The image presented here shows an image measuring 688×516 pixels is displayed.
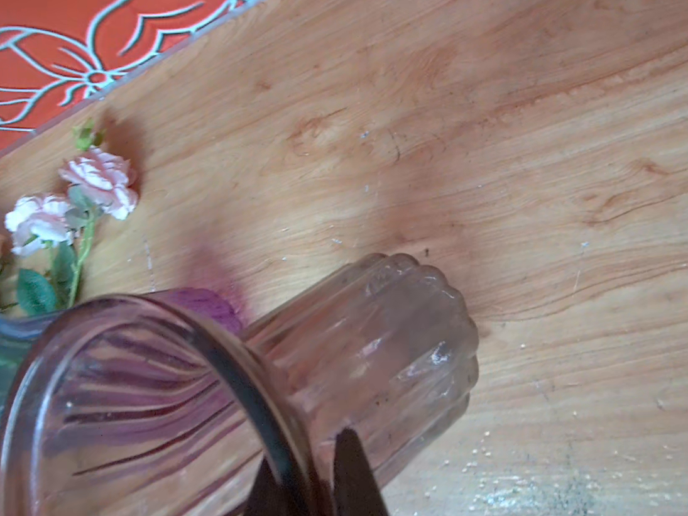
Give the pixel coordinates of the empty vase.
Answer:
[377, 342]

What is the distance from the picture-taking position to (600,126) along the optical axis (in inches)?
11.23

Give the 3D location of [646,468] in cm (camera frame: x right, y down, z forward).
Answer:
(16.9, 10.9, 26.3)

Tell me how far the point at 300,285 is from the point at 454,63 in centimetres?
20.9

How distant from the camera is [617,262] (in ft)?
0.904

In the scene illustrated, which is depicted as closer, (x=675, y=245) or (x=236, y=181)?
(x=675, y=245)

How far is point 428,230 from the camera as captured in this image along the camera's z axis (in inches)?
12.72

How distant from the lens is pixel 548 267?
0.950 feet

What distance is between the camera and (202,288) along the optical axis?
0.401 m

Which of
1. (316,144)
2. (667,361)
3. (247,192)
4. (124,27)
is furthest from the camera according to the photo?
(124,27)

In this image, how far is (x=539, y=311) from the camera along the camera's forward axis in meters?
0.290

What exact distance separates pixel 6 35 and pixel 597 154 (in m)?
0.588

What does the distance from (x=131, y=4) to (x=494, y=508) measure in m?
0.533

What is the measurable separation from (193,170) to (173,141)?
0.050 m

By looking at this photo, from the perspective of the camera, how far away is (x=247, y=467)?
14.2 cm

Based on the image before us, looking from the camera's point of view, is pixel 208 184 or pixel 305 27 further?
pixel 208 184

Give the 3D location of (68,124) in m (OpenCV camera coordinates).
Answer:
(-0.371, -0.167, 0.526)

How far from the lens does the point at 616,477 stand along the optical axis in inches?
10.53
